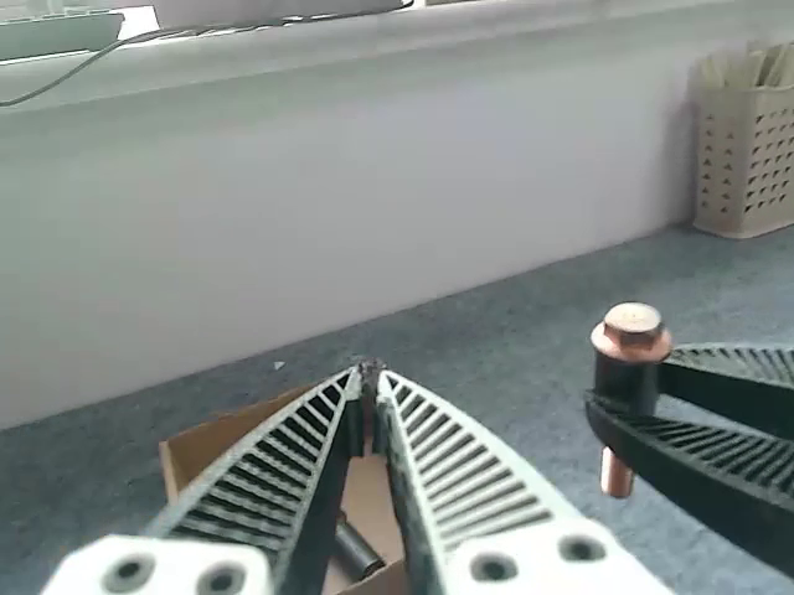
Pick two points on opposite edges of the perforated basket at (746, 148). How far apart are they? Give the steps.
Actual span ≈ 15.1 cm
Edge pixels: (743, 91), (743, 237)
Apparent span = 237 − 91 = 146 px
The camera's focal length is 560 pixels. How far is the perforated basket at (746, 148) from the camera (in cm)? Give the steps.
Distance = focal length × actual span ÷ apparent span = 560 × 15.1 ÷ 146 = 57.9 cm
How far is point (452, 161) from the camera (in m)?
0.509
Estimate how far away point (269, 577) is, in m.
0.072
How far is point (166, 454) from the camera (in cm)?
32.3
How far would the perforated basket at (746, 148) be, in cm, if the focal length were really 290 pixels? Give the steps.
Distance = focal length × actual span ÷ apparent span = 290 × 15.1 ÷ 146 = 30.0 cm
